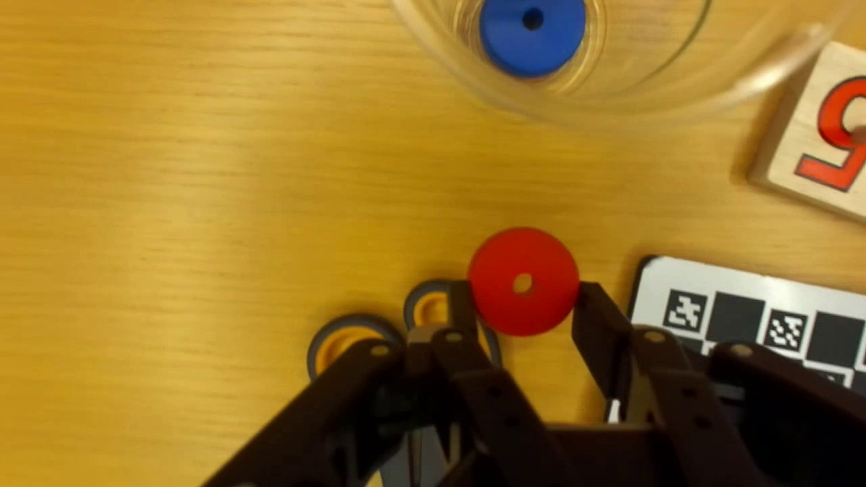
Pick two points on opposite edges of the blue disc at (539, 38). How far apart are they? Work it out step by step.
True span ≈ 3.5 cm
Edges: (481, 38), (582, 38)
Span in the image = 582 − 481 = 101 px
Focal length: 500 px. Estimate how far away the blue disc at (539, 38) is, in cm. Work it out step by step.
Depth = focal length × true span ÷ span in the image = 500 × 3.5 ÷ 101 = 17.3 cm
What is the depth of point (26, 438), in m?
0.212
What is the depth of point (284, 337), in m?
0.204
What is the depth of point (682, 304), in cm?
19.5
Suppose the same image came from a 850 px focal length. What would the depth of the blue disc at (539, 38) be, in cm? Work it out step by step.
Depth = focal length × true span ÷ span in the image = 850 × 3.5 ÷ 101 = 29.5 cm
